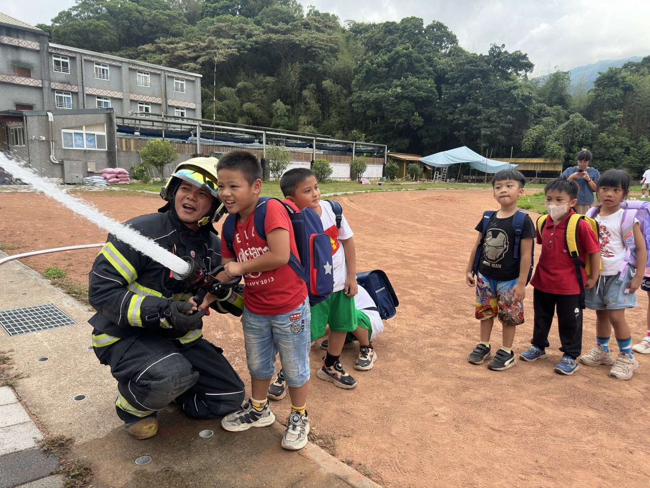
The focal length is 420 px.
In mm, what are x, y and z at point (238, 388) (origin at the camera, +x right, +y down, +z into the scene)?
(-601, 1002, 2943)

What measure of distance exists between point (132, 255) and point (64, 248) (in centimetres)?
187

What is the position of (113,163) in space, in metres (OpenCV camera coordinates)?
(-12.50, -4.75, 25.12)

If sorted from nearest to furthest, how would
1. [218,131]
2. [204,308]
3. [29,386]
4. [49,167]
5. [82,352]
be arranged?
[204,308]
[29,386]
[82,352]
[49,167]
[218,131]

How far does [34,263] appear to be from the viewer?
22.1 ft

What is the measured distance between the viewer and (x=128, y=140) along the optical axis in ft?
84.1

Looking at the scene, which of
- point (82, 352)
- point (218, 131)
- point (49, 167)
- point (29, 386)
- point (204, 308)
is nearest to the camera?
point (204, 308)

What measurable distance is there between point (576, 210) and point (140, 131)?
82.1 ft

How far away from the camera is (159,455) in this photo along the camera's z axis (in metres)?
2.46

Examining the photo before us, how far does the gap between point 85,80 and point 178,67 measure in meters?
15.2

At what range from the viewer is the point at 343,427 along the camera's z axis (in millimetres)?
2957

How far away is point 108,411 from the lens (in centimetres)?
288

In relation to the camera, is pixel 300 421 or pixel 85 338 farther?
pixel 85 338

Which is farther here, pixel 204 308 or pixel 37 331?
pixel 37 331

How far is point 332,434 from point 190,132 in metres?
29.1

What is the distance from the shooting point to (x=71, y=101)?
110 feet

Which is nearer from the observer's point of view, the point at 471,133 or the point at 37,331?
the point at 37,331

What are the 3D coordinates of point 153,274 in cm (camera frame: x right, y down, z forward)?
(-108, 19, 267)

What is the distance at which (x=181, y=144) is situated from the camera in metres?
28.0

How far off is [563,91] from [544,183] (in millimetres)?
16229

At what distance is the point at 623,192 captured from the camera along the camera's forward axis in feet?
13.0

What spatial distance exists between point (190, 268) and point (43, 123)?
26.3 m

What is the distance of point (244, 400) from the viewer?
10.1 ft
